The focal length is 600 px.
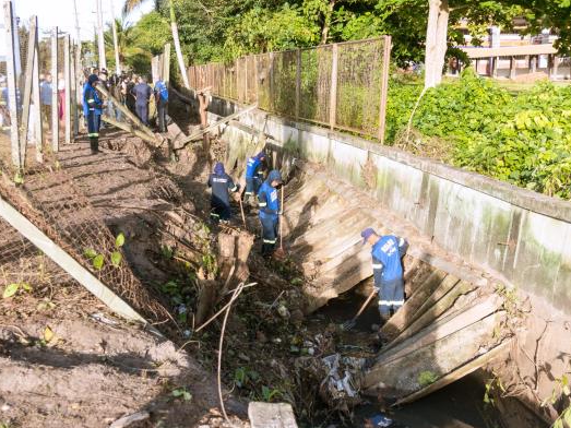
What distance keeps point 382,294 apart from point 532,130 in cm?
256

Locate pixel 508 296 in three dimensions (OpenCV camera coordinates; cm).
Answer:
(221, 82, 594)

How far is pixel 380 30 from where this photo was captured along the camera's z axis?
14.8 metres

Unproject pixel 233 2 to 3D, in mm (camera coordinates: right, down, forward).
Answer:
(-1980, -7955, 22482)

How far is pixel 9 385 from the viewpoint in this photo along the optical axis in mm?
3520

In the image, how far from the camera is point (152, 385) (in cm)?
373

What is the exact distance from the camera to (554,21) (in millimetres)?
10883

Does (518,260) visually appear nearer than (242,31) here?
Yes

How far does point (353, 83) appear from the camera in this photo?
1013 centimetres

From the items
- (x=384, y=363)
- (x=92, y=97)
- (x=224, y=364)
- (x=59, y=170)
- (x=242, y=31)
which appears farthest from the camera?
(x=242, y=31)

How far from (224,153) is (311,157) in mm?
4689

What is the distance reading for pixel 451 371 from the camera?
5956mm

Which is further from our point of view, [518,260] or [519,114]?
[519,114]

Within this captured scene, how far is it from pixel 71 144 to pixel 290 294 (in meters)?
8.52

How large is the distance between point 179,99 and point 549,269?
28084 mm

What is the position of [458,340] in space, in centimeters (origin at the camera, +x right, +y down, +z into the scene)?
(174, 128, 604)

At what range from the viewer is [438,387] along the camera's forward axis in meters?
6.03

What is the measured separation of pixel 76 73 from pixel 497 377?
13515 millimetres

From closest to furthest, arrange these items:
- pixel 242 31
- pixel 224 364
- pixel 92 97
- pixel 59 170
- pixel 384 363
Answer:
pixel 224 364 < pixel 384 363 < pixel 59 170 < pixel 92 97 < pixel 242 31

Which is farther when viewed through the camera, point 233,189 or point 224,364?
point 233,189

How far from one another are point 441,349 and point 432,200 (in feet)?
7.19

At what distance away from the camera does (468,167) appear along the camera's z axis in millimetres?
7248

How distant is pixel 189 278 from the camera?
6502 millimetres
